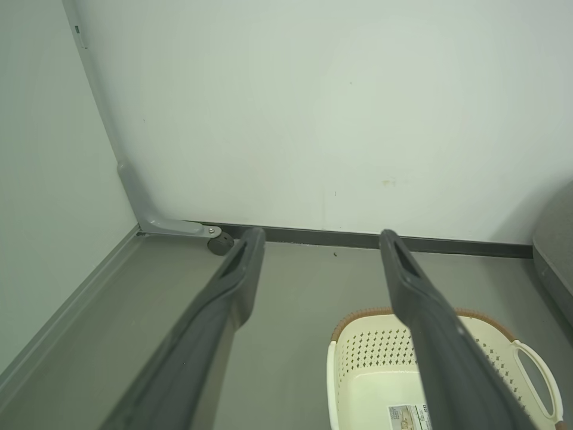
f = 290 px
The camera depth at the basket at (x=372, y=364) is 0.503 metres.
Measured from the camera, point (x=523, y=117) is 0.535 metres away.
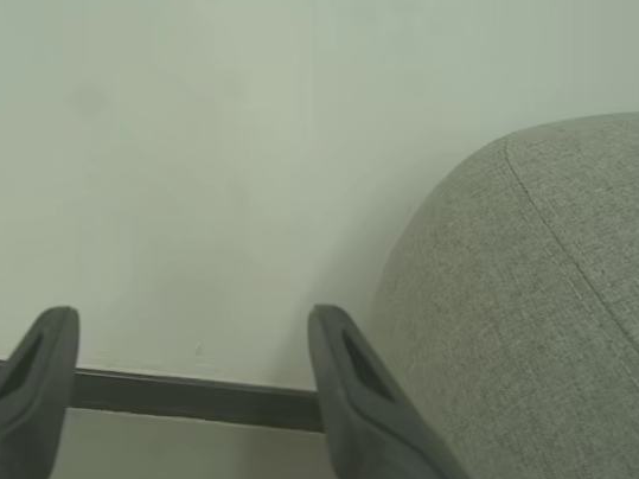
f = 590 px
The camera depth at point (x=394, y=198) is 0.406 metres.
Measured from the camera, point (x=605, y=462) is 0.148 metres away.
